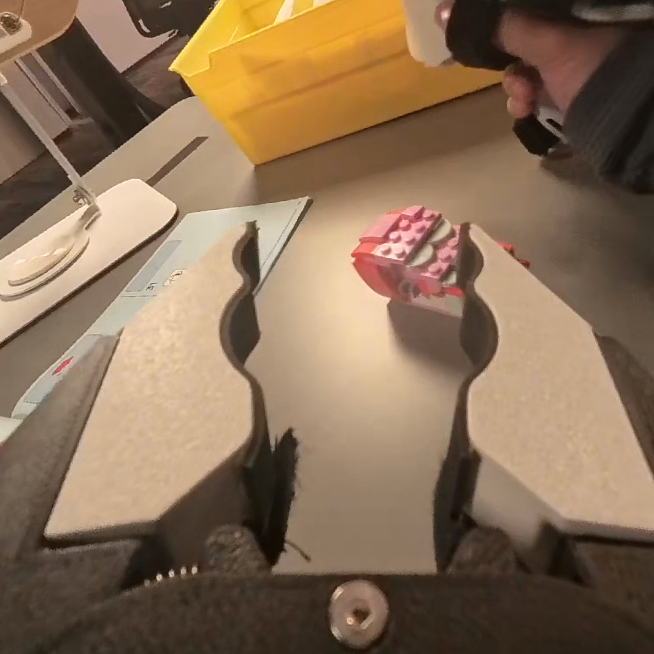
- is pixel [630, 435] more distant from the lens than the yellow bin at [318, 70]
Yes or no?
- No.
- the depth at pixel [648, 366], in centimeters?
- Somewhere near 17.5 cm.
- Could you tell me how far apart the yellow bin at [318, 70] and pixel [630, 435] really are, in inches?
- ~13.9 in
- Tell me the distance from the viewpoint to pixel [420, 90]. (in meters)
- It's about 0.362 m away.
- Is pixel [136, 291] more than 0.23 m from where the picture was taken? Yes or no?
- Yes.
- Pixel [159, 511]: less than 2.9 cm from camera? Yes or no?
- No.
